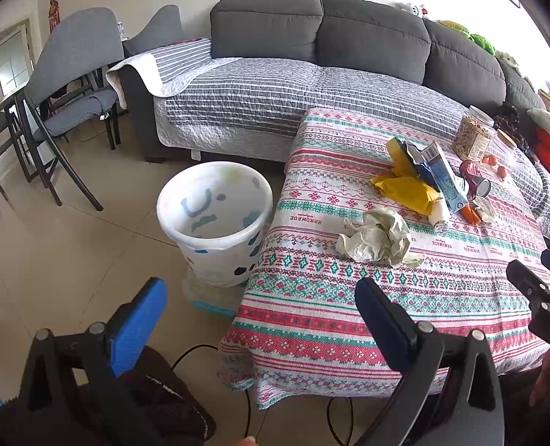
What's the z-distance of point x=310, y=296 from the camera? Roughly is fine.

About 0.22 meters from the camera.

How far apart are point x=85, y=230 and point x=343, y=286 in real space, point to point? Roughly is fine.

About 0.93 meters.

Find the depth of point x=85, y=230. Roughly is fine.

Approximately 0.66 meters.

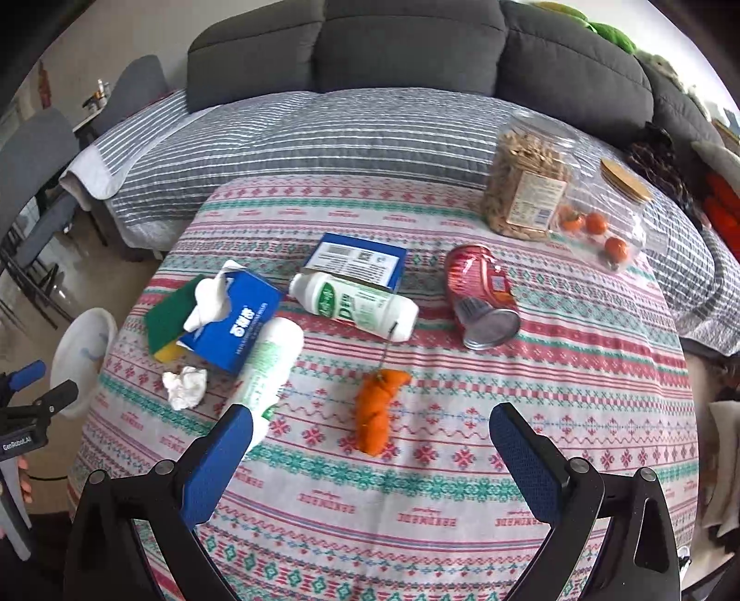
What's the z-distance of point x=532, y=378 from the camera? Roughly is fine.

About 0.21 meters from the camera.

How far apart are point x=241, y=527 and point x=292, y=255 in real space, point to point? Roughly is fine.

About 0.27 meters.

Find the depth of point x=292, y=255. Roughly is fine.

Approximately 0.31 meters.

